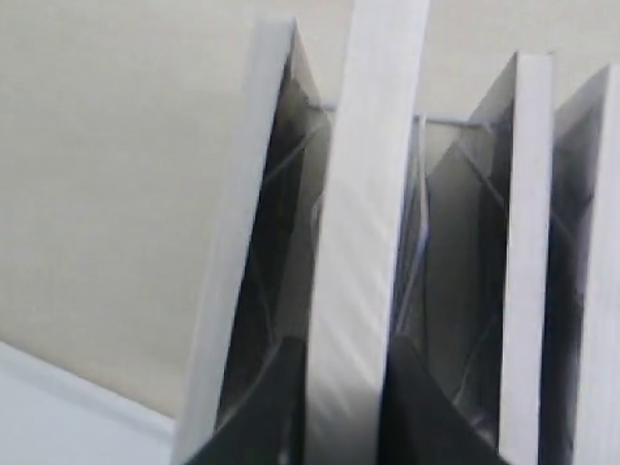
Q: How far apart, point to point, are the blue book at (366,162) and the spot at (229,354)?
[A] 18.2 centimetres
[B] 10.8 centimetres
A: B
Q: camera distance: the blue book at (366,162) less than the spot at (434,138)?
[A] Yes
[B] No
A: A
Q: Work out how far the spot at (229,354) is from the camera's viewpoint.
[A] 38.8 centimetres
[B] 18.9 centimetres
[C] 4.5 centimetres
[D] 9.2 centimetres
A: B
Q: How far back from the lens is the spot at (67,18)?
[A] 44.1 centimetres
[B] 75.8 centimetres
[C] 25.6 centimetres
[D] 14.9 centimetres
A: A
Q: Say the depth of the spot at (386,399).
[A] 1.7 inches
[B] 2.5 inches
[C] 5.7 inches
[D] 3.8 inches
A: D
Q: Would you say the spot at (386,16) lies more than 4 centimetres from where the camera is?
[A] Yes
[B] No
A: A
